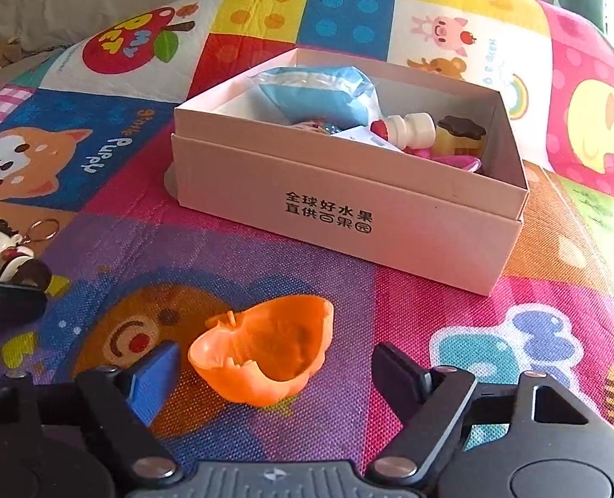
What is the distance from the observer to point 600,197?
0.356 m

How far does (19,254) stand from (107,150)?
0.172 metres

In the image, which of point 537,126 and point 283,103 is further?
point 537,126

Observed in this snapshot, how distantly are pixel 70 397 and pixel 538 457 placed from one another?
94 millimetres

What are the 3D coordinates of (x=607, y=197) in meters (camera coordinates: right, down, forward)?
(0.337, -0.056, 0.362)

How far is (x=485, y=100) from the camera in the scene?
31.8cm

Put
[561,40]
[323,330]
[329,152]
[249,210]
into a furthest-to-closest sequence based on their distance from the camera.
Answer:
[561,40] → [249,210] → [329,152] → [323,330]

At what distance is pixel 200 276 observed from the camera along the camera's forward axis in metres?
0.210

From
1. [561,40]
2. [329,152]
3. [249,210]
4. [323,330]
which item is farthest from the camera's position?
[561,40]

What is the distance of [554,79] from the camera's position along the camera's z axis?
384 mm

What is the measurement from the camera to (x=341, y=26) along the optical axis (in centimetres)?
39.8

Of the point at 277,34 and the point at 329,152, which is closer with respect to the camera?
the point at 329,152

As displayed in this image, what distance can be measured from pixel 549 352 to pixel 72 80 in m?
0.512

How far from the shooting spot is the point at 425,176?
0.614ft

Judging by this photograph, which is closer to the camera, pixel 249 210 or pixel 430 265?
pixel 430 265

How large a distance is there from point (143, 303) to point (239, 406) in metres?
0.075

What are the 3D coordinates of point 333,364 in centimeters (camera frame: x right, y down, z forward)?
(1.2, 5.0, 17.4)

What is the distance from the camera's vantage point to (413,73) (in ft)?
1.089

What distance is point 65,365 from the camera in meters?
0.157

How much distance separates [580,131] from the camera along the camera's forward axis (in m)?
0.391

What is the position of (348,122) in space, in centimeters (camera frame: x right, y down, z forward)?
(3.0, -8.9, 28.0)

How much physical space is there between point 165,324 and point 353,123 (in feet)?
0.615

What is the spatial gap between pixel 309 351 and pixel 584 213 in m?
0.318
